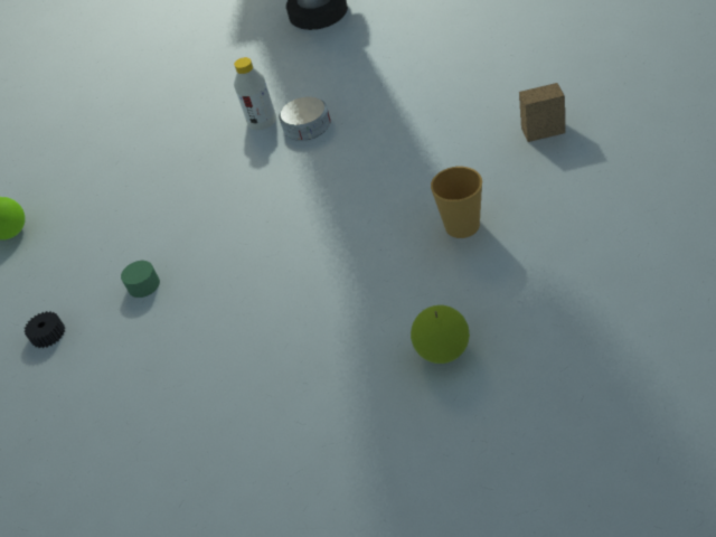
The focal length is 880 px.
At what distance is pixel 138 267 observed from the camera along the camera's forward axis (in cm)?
133.6

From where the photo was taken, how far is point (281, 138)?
1.54 meters

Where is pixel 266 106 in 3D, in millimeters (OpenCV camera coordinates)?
(-158, -281, 1542)

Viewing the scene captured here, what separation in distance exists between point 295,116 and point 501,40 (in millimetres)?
418

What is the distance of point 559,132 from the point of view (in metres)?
1.41

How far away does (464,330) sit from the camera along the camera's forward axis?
1112 millimetres

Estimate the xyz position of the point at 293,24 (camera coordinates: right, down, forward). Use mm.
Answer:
(-128, -490, 1775)

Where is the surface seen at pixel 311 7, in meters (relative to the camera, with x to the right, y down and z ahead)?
(-0.091, -0.517, 1.750)

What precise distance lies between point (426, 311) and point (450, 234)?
0.687ft

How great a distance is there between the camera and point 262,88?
1.52 metres

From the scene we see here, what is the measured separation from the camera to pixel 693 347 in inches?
42.88

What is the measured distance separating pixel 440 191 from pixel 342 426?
383 mm

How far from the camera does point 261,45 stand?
1758 mm

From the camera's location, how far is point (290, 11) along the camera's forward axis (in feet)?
5.78

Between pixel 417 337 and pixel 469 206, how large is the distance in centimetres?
23.0

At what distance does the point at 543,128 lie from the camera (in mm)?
1395

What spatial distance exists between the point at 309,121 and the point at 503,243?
1.405 feet

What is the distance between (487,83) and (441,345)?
0.62 metres
